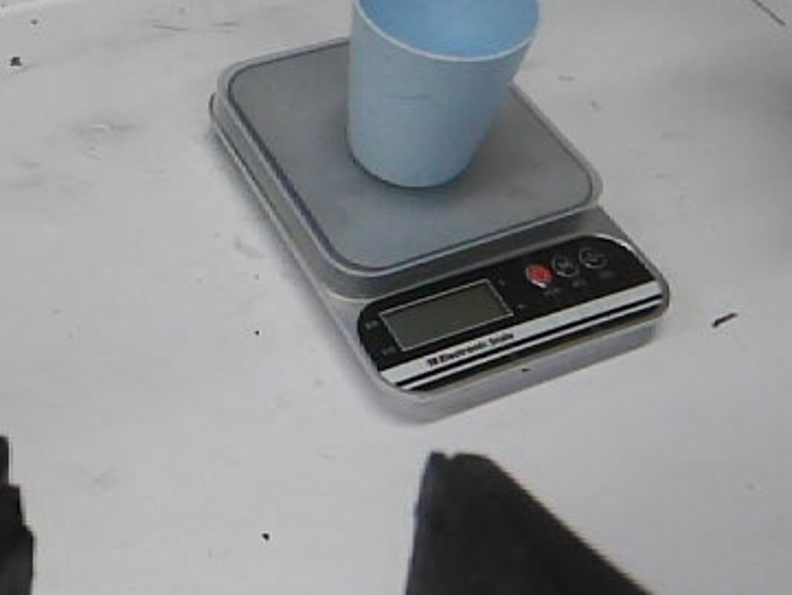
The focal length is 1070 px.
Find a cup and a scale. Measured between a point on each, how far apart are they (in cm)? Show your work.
Cup: at (444, 18), depth ≈ 46.6 cm
Scale: at (492, 282), depth ≈ 46.7 cm
Gap in the image plane ≈ 11.6 cm
Depth gap = 46.7 − 46.6 = 0.1 cm
Distance = √(gap in the image plane² + depth gap²) = √(11.6² + 0.1²) = 11.6 cm
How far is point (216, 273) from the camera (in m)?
0.490
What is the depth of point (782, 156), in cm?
56.9
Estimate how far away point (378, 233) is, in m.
0.462
